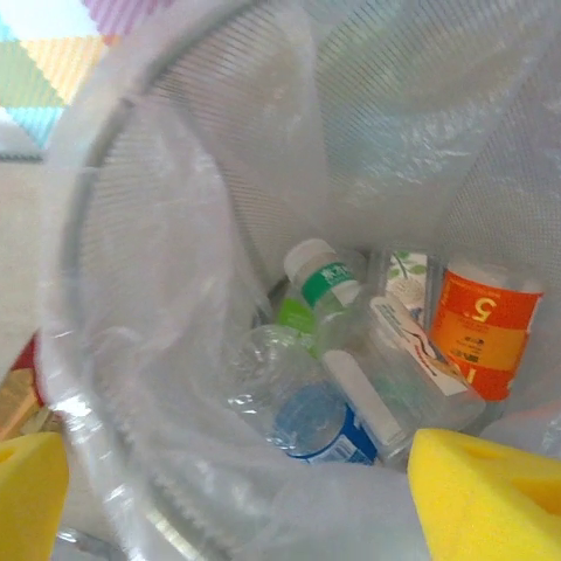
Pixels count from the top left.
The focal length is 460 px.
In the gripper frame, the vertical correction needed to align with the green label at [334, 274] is 7.2 cm down.
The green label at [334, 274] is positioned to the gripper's right.
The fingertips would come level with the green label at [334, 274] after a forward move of 23.9 cm.
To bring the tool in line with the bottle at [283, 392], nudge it right.
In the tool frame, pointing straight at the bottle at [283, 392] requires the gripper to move down.
